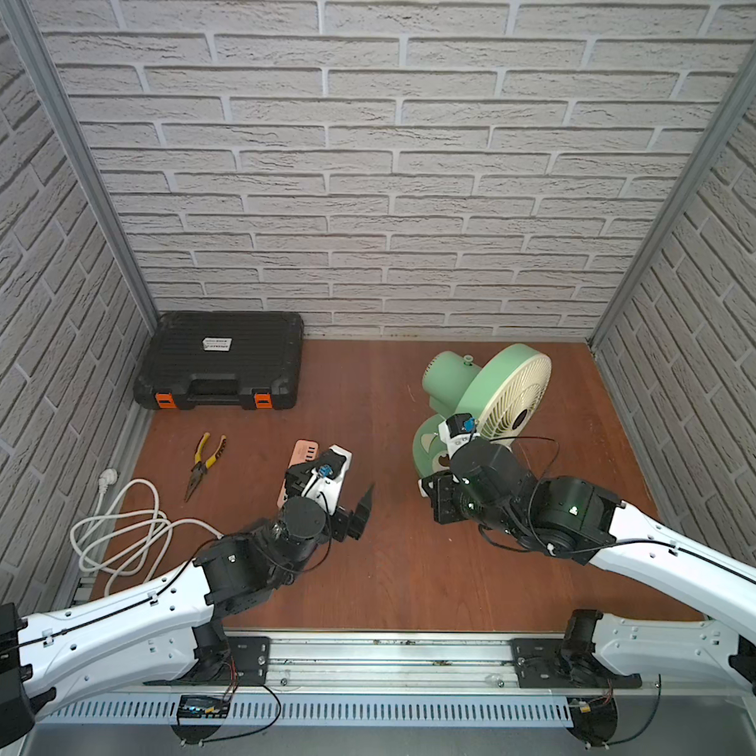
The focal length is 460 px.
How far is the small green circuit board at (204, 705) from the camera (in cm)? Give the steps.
Endpoints: (178, 705), (230, 705)
True size ≈ 8.5 cm
Size in pixels = 230 − 178 = 52 px
Depth = focal length × true size ÷ size in pixels = 460 × 8.5 ÷ 52 = 75.2 cm
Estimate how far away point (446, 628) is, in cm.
80.1
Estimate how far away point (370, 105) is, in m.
0.822
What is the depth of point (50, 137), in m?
0.814
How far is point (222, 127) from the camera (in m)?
0.854
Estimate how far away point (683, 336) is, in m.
0.938
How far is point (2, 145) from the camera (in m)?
0.699
